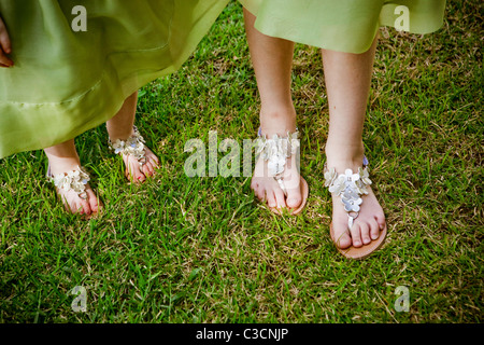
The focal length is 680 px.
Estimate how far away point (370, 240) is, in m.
1.287
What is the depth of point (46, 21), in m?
1.049
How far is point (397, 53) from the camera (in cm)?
159.5
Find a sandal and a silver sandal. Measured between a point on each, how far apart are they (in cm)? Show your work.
Sandal: pixel (352, 204), depth ≈ 130.7 cm
Silver sandal: pixel (130, 147), depth ≈ 140.0 cm
Gap across the image ≈ 45.3 cm
Depth gap = 140.0 - 130.7 = 9.3 cm
Distance = √(gap across the image² + depth gap²) = √(45.3² + 9.3²) = 46.2 cm
